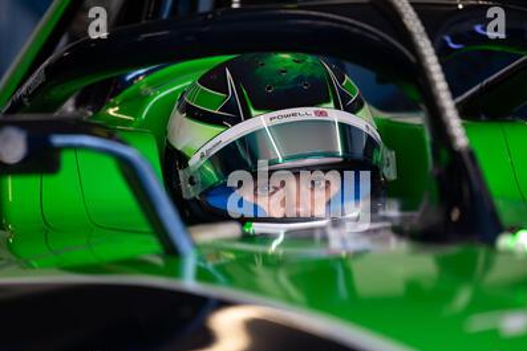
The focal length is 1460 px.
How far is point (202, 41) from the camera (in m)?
1.391
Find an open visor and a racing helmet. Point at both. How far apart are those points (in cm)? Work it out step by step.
Open visor: at (286, 147), depth ~ 175.3 cm
Racing helmet: at (274, 141), depth ~ 175.5 cm
Offset across the image ~ 1.6 cm
Depth offset = 175.5 - 175.3 = 0.2 cm
Total distance = sqrt(offset across the image**2 + depth offset**2) = sqrt(1.6**2 + 0.2**2) = 1.6 cm
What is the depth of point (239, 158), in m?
1.751
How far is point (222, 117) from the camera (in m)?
1.789
